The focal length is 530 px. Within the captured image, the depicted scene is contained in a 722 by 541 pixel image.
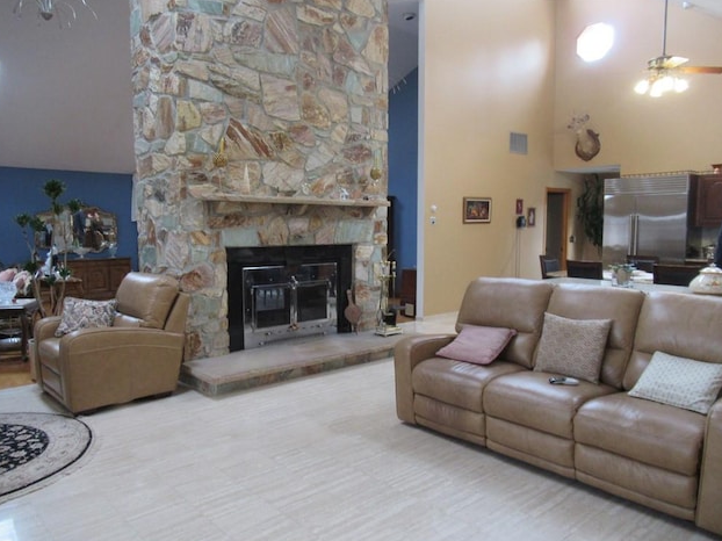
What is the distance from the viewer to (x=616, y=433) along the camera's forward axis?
248cm

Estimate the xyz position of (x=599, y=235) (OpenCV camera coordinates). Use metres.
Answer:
(4.36, -0.65, 9.63)

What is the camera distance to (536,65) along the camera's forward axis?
867cm

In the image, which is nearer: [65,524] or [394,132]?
[65,524]

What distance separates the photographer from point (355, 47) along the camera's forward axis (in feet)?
19.2

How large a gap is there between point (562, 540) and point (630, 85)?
26.0ft

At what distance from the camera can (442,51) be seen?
716 centimetres

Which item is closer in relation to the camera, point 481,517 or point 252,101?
point 481,517

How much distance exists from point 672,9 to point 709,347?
7.07 metres

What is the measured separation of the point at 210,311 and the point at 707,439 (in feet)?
12.8

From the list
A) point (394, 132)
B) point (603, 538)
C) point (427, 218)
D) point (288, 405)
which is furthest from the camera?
point (394, 132)

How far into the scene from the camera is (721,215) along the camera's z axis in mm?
6955

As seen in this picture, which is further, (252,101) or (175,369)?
(252,101)

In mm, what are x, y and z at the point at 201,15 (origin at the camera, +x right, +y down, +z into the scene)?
(-1407, -2245, 4642)

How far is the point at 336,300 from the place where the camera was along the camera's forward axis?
19.3 feet

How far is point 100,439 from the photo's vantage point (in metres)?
3.37

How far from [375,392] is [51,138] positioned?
22.3 ft

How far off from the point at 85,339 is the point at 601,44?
5.20 m

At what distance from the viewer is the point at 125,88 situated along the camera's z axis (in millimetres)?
7490

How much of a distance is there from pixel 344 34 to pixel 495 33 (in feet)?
10.6

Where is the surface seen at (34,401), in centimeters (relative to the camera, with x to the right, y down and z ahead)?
(-257, 103, 414)

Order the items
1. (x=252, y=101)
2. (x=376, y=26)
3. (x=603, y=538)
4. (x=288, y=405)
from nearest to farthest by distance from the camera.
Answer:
(x=603, y=538) → (x=288, y=405) → (x=252, y=101) → (x=376, y=26)

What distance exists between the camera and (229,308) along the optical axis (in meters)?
5.00
